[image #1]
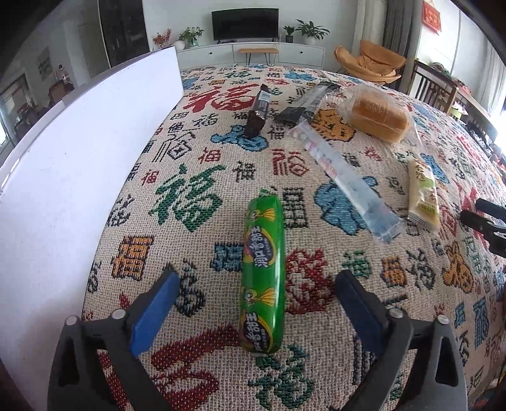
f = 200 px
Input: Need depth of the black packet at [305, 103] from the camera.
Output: The black packet at [305, 103] is at a depth of 219 millimetres.
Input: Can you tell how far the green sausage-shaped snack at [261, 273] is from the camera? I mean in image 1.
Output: The camera is separated from the green sausage-shaped snack at [261, 273] by 93 millimetres.
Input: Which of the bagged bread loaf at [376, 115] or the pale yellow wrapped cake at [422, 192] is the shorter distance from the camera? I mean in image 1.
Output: The bagged bread loaf at [376, 115] and the pale yellow wrapped cake at [422, 192] differ in depth, and the closer of them is the pale yellow wrapped cake.
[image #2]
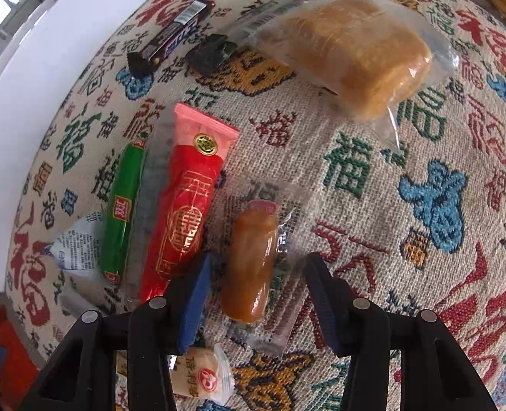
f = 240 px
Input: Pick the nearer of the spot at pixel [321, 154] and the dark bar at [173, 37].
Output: Comparing the spot at pixel [321, 154] with the dark bar at [173, 37], the nearer to the camera is the spot at pixel [321, 154].
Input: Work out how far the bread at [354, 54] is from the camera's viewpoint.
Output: The z-distance from the camera to the bread at [354, 54] is 92 millimetres.
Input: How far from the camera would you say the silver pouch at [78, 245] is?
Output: From the lens, the silver pouch at [78, 245] is about 121 millimetres away.
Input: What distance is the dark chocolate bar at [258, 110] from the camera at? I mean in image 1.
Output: The distance from the camera to the dark chocolate bar at [258, 110] is 188 millimetres.
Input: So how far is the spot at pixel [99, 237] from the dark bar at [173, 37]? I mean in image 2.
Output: Straight-line distance, the spot at pixel [99, 237] to the dark bar at [173, 37]: 173 millimetres.
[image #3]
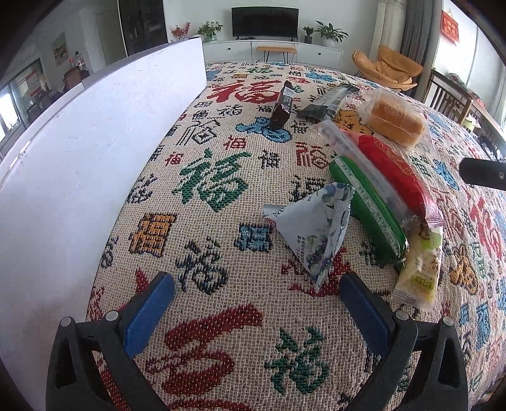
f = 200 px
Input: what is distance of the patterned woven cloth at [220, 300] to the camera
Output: The patterned woven cloth at [220, 300] has a depth from the camera of 104 millimetres.
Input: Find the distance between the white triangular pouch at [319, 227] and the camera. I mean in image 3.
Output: The camera depth at the white triangular pouch at [319, 227] is 97 millimetres.
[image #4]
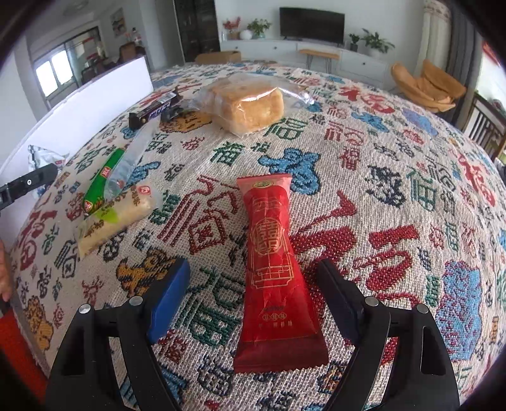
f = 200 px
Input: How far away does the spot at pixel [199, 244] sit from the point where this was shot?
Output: From the lens, the spot at pixel [199, 244] is about 131 millimetres away.
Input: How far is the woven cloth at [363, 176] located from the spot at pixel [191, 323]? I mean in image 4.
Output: The direct distance between the woven cloth at [363, 176] and the spot at pixel [191, 323] works out to 179 millimetres.
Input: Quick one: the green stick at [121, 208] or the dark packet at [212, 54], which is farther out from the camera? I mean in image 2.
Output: Seen from the camera, of the dark packet at [212, 54] and the green stick at [121, 208] the further one is the dark packet.
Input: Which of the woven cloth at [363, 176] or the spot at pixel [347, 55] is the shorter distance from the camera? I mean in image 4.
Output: Of the woven cloth at [363, 176] and the spot at pixel [347, 55], the one in front from the camera's view is the woven cloth at [363, 176].
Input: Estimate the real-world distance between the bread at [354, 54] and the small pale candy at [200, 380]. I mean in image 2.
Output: Straight-line distance, the bread at [354, 54] to the small pale candy at [200, 380]: 190 millimetres.
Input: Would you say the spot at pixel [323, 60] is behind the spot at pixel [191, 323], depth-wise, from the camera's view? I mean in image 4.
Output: Yes.
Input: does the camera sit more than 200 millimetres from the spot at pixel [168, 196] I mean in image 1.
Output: No.
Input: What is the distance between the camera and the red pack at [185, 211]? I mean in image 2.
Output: The red pack at [185, 211] sits 113 millimetres from the camera.
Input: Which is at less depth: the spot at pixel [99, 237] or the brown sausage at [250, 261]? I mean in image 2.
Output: Looking at the spot at pixel [99, 237] and the brown sausage at [250, 261], the camera sits closer to the brown sausage at [250, 261].
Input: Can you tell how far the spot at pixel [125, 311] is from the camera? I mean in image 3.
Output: The spot at pixel [125, 311] appears at a camera distance of 64 millimetres.
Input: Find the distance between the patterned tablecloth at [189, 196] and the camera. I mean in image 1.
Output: Along the camera's viewing axis, the patterned tablecloth at [189, 196] is 150 millimetres out.
